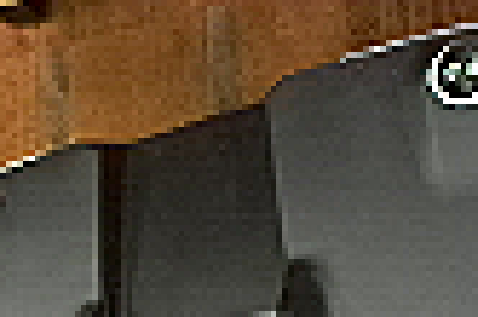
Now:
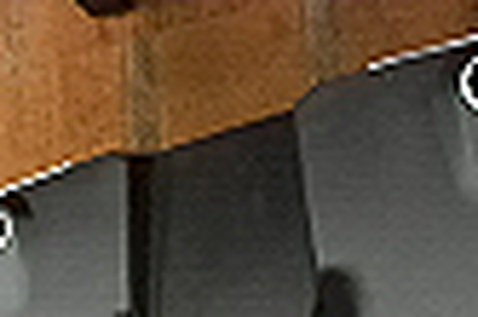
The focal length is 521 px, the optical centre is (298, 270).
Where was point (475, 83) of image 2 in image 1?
[441, 77]
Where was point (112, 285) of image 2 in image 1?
[83, 274]
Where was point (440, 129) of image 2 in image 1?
[407, 123]
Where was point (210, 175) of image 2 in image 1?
[182, 165]
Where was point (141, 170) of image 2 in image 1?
[113, 159]
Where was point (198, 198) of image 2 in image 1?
[170, 188]
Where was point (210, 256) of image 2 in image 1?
[181, 246]
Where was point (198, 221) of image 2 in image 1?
[170, 211]
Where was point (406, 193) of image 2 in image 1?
[373, 184]
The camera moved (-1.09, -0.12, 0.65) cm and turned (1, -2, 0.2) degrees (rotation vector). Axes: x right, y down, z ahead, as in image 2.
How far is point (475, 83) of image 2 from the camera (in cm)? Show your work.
Same point in image 1: (441, 77)
Lens distortion: small
Without the rotation = (441, 77) rotated by (-1, 2, -0.2) degrees = (459, 85)
Parallax in x = 459 - 475 = -16 px
Pixels from centre = 459 - 298 = 161 px
Depth = (focal length * move right - pixels from centre * move ahead) / parallax = (521 * (-1.09) - 161 * 0.65) / (-16) = (-567.89 - 104.65) / (-16) = -672.54 / (-16) = 42.0 cm
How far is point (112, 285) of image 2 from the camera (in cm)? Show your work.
Same point in image 1: (83, 274)
Lens distortion: small
Without the rotation = (83, 274) rotated by (-1, 2, -0.2) degrees = (104, 284)
Parallax in x = 104 - 112 = -8 px, too small to triangulate
Estimated depth ~ 50.5 cm
